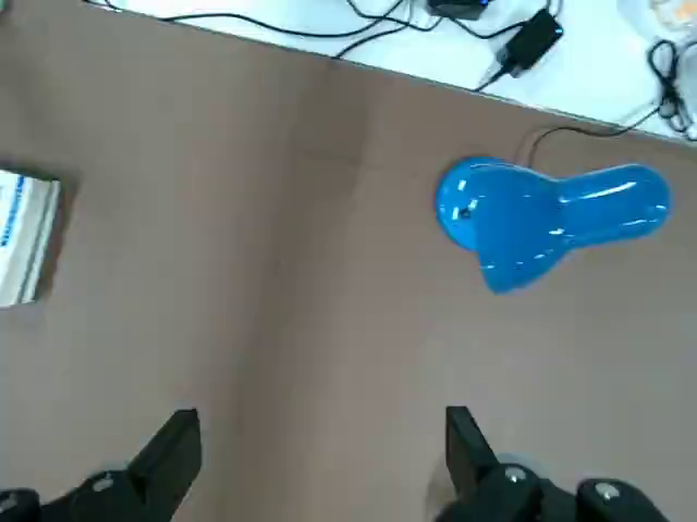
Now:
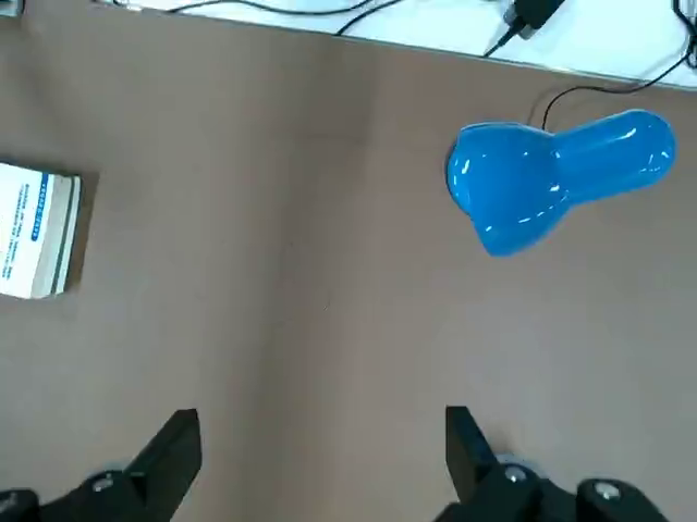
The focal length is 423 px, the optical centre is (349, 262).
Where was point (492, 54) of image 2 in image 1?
[484, 89]
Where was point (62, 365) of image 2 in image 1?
[23, 379]
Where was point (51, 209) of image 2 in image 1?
[25, 213]
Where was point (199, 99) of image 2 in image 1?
[192, 110]
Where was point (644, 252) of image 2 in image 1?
[617, 288]
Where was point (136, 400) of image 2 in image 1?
[104, 418]
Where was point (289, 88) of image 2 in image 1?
[284, 107]
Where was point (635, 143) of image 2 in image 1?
[634, 195]
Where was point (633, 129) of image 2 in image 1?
[632, 183]
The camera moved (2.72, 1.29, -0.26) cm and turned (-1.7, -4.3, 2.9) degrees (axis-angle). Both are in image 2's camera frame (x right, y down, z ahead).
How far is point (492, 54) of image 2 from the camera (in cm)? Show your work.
Same point in image 1: (484, 89)
Lens distortion: small
Without the rotation = (484, 89) rotated by (1.7, 4.3, -2.9) degrees = (512, 62)
Parallax in x = 512 − 492 = 20 px
Pixels from centre = 512 − 349 = 163 px
Depth = (focal length × move right − pixels from centre × move ahead) / parallax = (423 × 2.72 − 163 × (-0.26)) / 20 = (1150.56 − (-42.38)) / 20 = 1192.94 / 20 = 59.6 cm
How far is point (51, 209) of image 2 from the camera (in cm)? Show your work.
Same point in image 1: (25, 213)
Lens distortion: small
Without the rotation = (25, 213) rotated by (1.7, 4.3, -2.9) degrees = (70, 218)
Parallax in x = 70 − 51 = 19 px
Pixels from centre = 70 − 349 = -279 px
Depth = (focal length × move right − pixels from centre × move ahead) / parallax = (423 × 2.72 − (-279) × (-0.26)) / 19 = (1150.56 − 72.54) / 19 = 1078.02 / 19 = 56.7 cm
